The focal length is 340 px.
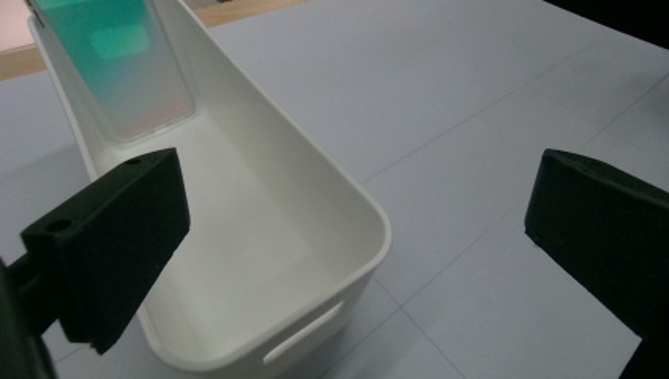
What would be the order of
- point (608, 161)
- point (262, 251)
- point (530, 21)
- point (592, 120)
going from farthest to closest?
1. point (530, 21)
2. point (592, 120)
3. point (608, 161)
4. point (262, 251)

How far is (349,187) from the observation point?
0.16 m

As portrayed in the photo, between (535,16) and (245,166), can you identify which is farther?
(535,16)

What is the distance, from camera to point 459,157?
1.018 feet

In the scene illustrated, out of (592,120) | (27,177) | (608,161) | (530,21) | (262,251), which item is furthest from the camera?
(530,21)

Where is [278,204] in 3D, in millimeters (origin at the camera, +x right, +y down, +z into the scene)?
(-41, 11, 254)

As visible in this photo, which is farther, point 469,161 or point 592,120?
point 592,120

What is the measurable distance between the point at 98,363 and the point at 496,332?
0.23 meters

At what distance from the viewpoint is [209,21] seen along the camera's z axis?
0.48 meters

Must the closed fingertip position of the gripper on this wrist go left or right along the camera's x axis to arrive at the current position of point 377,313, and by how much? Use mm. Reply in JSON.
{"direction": "right", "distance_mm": 22}

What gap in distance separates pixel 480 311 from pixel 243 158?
8.11 inches

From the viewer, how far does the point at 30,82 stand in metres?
0.33

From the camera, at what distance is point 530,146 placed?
327mm

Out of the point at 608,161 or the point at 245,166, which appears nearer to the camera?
the point at 245,166

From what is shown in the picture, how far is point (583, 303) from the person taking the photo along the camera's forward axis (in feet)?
0.75

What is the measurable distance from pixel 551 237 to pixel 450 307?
0.507 feet

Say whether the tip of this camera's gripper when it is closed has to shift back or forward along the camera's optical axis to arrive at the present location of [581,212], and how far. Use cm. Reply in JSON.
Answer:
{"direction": "back", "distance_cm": 3.5}

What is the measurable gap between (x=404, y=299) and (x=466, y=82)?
27.4 centimetres

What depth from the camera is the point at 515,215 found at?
0.27 m

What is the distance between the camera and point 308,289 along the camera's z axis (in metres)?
0.22

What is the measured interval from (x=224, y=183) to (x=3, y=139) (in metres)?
0.19

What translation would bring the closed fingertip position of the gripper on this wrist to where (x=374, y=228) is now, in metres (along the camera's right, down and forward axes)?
(0.013, 0.021, 0.042)

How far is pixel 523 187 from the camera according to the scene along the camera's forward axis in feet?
0.96

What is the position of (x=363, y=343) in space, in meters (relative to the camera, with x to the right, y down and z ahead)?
(0.017, 0.091, 0.202)

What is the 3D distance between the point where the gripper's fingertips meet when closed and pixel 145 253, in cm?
6.0

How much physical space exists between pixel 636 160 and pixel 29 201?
20.43 inches

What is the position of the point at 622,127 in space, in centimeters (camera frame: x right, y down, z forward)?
(30.3, -6.6, 35.8)
